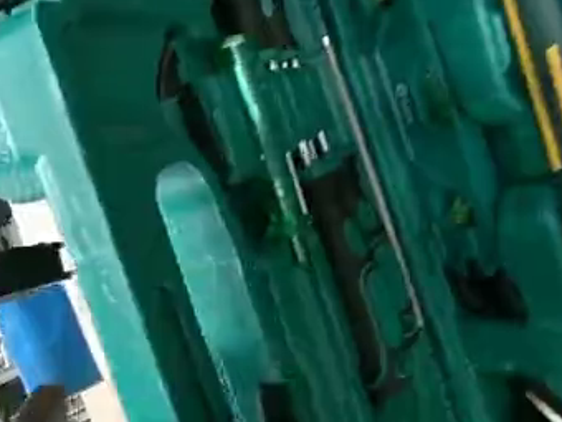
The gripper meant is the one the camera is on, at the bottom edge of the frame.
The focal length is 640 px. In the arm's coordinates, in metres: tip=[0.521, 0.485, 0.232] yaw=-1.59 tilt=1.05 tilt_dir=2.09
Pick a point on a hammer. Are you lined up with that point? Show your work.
Hammer: at (561, 115)
Where the gripper would land, going straight down: (237, 367)
Gap right in the picture ≈ -0.022 m, ignoring height (the point only appears right of the landing spot because of the viewpoint)
Gap up in the picture ≈ 0.013 m
Picture right, in the arm's axes = (cos(yaw), sin(yaw)) = (cos(-1.59), sin(-1.59)) = (-0.019, -1.000)
Picture up, in the arm's axes = (-sin(yaw), cos(yaw)) = (1.000, -0.019)
Move = gap right * picture right + gap up * picture up = -0.022 * (-0.019, -1.000) + 0.013 * (1.000, -0.019) = (0.013, 0.022) m
New position = tip + move = (0.521, 0.485) + (0.013, 0.022) = (0.534, 0.507) m
Length of the move = sqrt(0.013^2 + 0.022^2) = 0.026 m
Lined up (within 0.02 m)? 0.026 >= 0.02, so no
